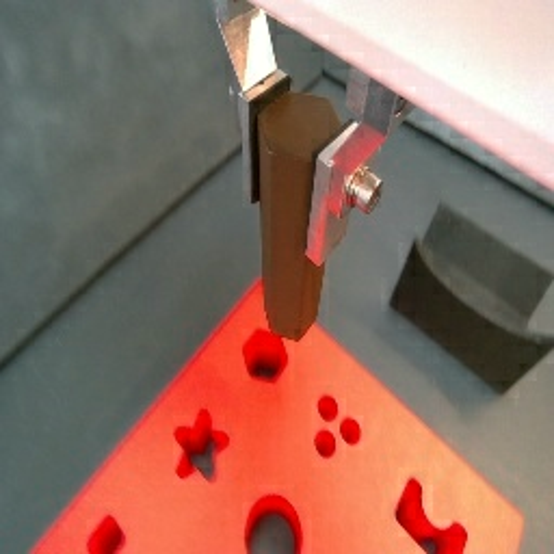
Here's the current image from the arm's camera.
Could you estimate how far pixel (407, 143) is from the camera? 483 millimeters
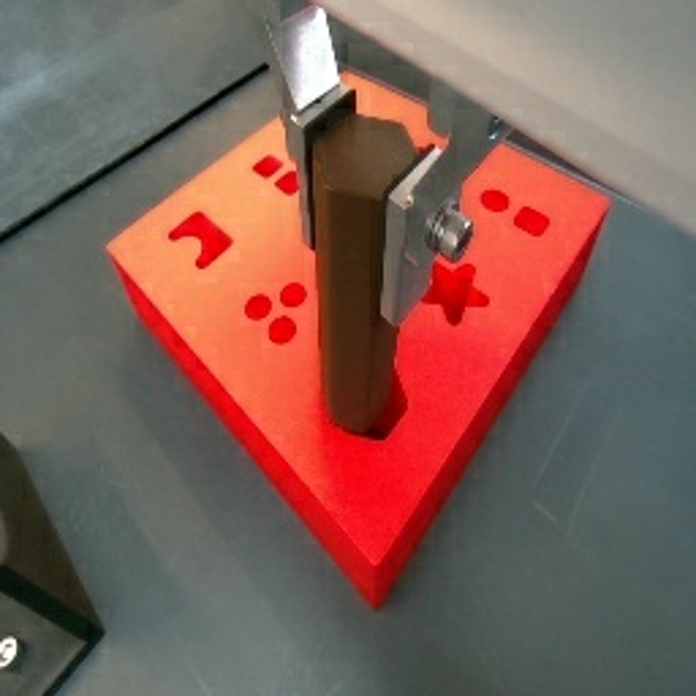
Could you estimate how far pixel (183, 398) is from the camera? 270 millimeters
